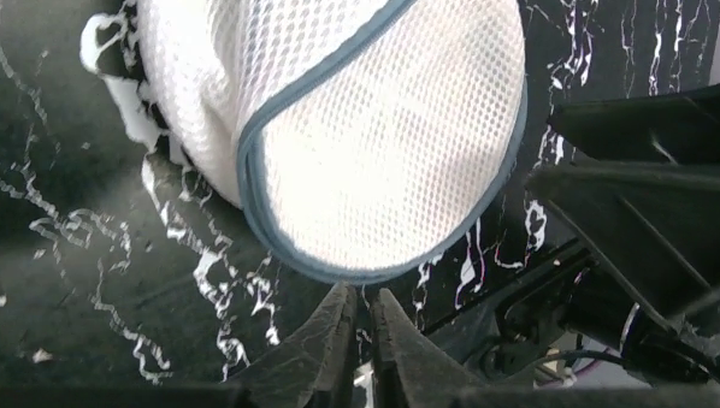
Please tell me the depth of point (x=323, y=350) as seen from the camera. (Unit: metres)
~0.093m
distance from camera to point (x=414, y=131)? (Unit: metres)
~0.248m
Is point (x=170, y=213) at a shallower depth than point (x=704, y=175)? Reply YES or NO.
NO
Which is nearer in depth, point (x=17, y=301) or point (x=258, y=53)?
point (x=258, y=53)
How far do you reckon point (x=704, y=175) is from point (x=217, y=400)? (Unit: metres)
~0.201m
